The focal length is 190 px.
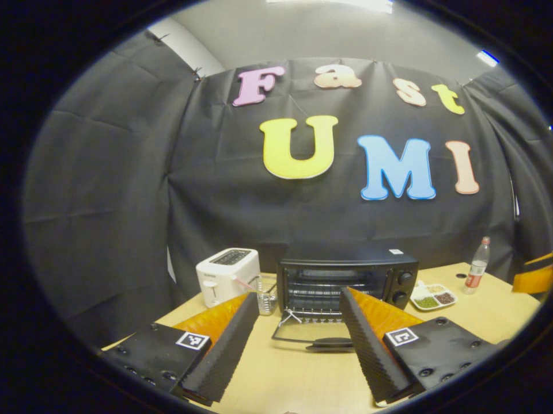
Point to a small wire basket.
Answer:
[268, 299]

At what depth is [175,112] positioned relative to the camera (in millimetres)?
840

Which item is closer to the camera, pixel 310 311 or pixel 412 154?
pixel 310 311

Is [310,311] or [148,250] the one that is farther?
[148,250]

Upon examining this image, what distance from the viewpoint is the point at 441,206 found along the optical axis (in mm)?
584

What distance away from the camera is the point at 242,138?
32.66 inches

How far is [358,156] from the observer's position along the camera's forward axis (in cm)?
69.9

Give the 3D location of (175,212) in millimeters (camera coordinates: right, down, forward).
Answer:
(-527, 29, 856)

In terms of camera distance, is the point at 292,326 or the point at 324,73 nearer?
the point at 292,326

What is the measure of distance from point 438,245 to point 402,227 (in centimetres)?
23.4

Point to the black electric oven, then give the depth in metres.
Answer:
[348, 275], 0.575 metres

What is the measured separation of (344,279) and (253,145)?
744mm

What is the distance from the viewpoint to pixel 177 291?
0.809 metres

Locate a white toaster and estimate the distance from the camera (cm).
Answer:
[227, 275], 44.7 cm

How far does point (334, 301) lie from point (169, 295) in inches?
31.52

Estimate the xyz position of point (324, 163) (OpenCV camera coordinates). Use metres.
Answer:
(0.193, -0.208, 0.722)

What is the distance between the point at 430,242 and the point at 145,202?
1311 millimetres

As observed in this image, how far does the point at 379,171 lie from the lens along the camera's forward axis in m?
0.676

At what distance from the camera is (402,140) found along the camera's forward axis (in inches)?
25.56

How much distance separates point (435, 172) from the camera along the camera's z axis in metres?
0.599
